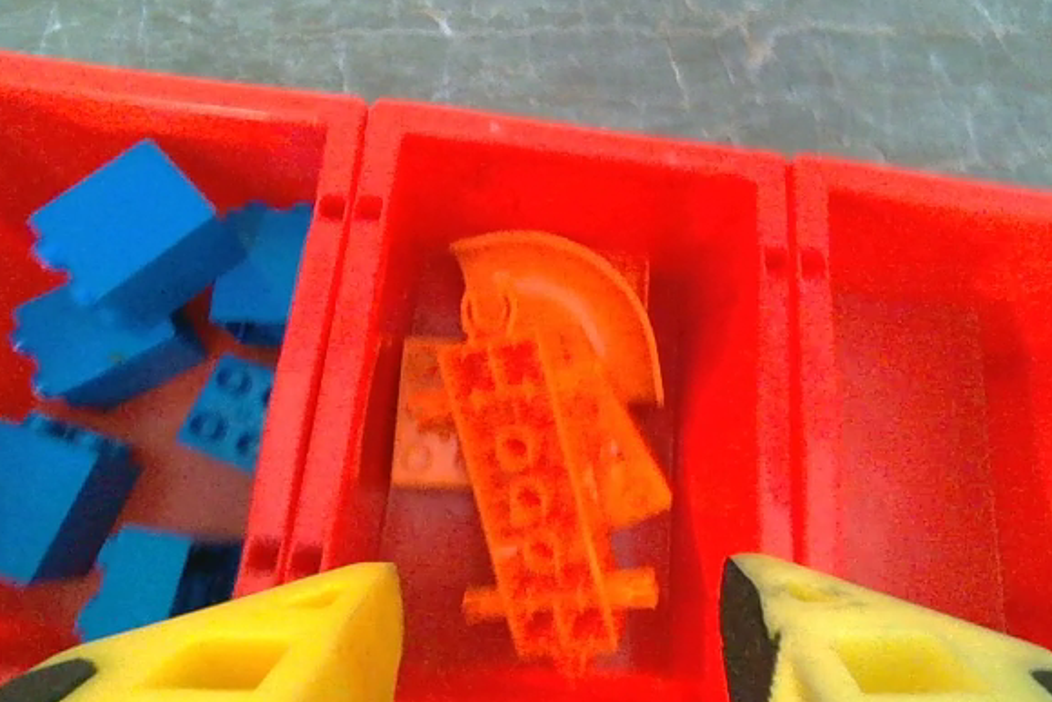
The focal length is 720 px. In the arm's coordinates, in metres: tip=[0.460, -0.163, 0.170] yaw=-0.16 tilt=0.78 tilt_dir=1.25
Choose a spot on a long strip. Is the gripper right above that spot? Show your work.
Long strip: pixel (539, 503)
Spot straight below the gripper: (496, 579)
Offset right in the image ≈ 0.012 m
Offset up in the image ≈ 0.021 m
Image right, in the arm's axes = (cos(yaw), sin(yaw)) = (cos(-0.16), sin(-0.16)) = (0.987, -0.159)
Image up, in the arm's axes = (-sin(yaw), cos(yaw)) = (0.159, 0.987)
Move = offset right · image right + offset up · image up = 0.012 · (0.987, -0.159) + 0.021 · (0.159, 0.987) = (0.015, 0.019) m
Goal = tip + move = (0.460, -0.163) + (0.015, 0.019) = (0.475, -0.144) m
Length of the move = √(0.015² + 0.019²) = 0.024 m
Lined up (within 0.02 m)? 0.024 ≥ 0.02, so no
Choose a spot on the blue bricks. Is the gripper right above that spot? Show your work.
Blue bricks: pixel (118, 249)
Spot straight below the gripper: (496, 579)
Offset right in the image ≈ -0.105 m
Offset up in the image ≈ 0.085 m
Image right, in the arm's axes = (cos(yaw), sin(yaw)) = (cos(-0.16), sin(-0.16)) = (0.987, -0.159)
Image up, in the arm's axes = (-sin(yaw), cos(yaw)) = (0.159, 0.987)
Move = offset right · image right + offset up · image up = -0.105 · (0.987, -0.159) + 0.085 · (0.159, 0.987) = (-0.090, 0.101) m
Goal = tip + move = (0.460, -0.163) + (-0.090, 0.101) = (0.370, -0.062) m
Length of the move = √((-0.090)² + 0.101²) = 0.135 m
Lined up (within 0.02 m)? 0.135 ≥ 0.02, so no
